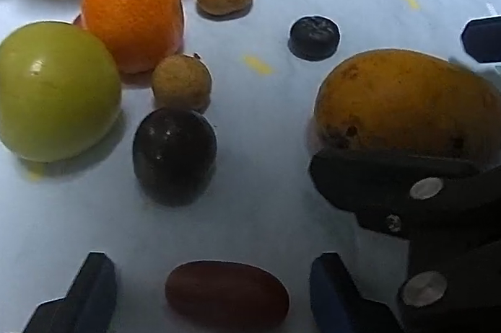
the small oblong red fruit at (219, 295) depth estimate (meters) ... 0.11
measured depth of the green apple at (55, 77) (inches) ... 5
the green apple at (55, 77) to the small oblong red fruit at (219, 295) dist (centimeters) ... 8
